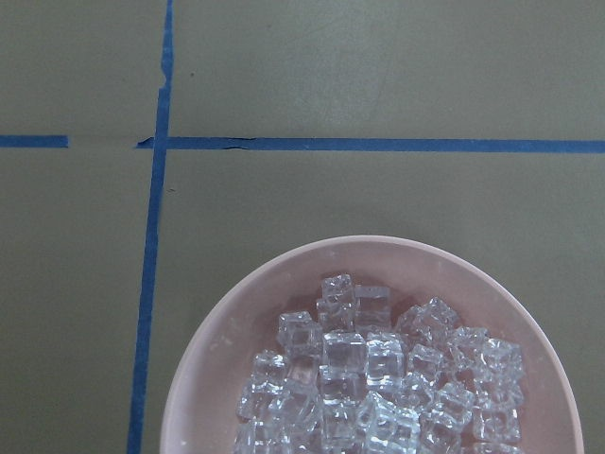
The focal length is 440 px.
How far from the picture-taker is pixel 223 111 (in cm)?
34.5

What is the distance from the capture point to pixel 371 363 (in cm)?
26.3

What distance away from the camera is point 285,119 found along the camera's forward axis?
344 mm

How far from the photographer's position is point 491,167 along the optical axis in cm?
33.7

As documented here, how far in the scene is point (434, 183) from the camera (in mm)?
334

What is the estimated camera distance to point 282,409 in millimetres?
263

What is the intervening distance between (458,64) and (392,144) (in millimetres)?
88

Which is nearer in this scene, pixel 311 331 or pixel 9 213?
pixel 311 331

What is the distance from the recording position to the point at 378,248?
9.17 inches

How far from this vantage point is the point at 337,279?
27.2 centimetres

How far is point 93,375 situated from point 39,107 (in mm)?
212

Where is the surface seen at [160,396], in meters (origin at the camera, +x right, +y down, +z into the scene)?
(-0.101, 0.120, 0.306)

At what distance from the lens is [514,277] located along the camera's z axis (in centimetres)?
32.2

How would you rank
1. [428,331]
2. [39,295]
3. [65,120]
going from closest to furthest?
[428,331], [39,295], [65,120]

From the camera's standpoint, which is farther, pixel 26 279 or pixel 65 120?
pixel 65 120

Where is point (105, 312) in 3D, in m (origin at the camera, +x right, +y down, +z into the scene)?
(-0.144, 0.063, 0.317)

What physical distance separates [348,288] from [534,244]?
6.08 inches

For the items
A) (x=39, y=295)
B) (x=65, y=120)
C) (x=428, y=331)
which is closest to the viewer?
(x=428, y=331)

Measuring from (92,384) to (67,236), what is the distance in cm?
10.9

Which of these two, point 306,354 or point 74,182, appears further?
point 74,182

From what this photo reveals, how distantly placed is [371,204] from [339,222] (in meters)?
0.028

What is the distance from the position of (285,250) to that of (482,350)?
0.488ft

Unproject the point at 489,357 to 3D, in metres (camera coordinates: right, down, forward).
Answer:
(0.104, 0.074, 0.244)
